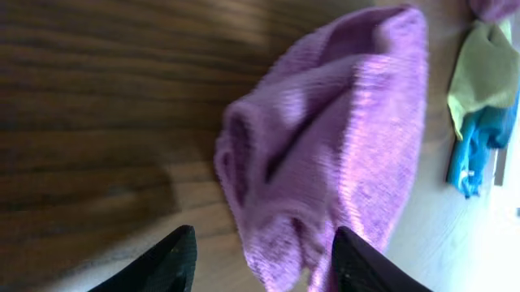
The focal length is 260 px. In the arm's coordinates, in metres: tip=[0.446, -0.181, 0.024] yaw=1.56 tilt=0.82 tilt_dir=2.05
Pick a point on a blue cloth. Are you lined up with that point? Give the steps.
Blue cloth: at (486, 130)
Spot straight below the gripper: (209, 214)
Gap right in the picture: about 0.449 m
Gap up in the picture: about 0.030 m
Picture right, in the arm's axes = (cos(yaw), sin(yaw)) = (cos(1.56), sin(1.56)) = (0.011, 1.000)
Picture up, in the arm's axes = (-sin(yaw), cos(yaw)) = (-1.000, 0.011)
Move = gap right * picture right + gap up * picture up = 0.449 * (0.011, 1.000) + 0.030 * (-1.000, 0.011) = (-0.025, 0.449) m
Target = tip + move = (0.446, -0.181) + (-0.025, 0.449) = (0.421, 0.268) m
Distance to move = sqrt((-0.025)^2 + 0.449^2) = 0.450 m
Lined up (within 0.02 m)? 0.450 >= 0.02, so no
